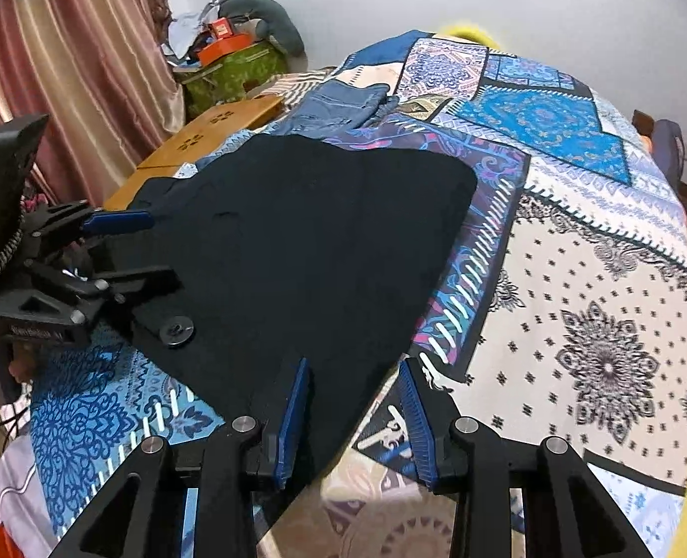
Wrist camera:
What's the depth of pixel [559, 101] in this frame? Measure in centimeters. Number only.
36.5

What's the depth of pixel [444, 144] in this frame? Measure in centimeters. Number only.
28.5

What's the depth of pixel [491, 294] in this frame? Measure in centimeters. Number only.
16.9

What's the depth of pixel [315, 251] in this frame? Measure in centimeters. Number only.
16.7

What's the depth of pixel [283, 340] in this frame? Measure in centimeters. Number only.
13.5

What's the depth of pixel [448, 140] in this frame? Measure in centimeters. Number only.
28.8

